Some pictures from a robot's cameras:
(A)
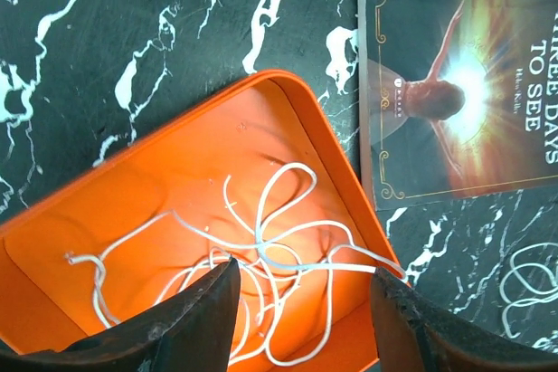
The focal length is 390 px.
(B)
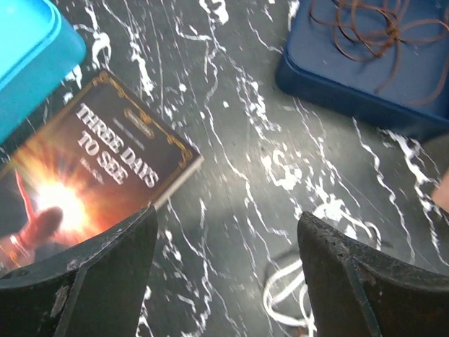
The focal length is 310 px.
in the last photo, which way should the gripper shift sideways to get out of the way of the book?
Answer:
Right.
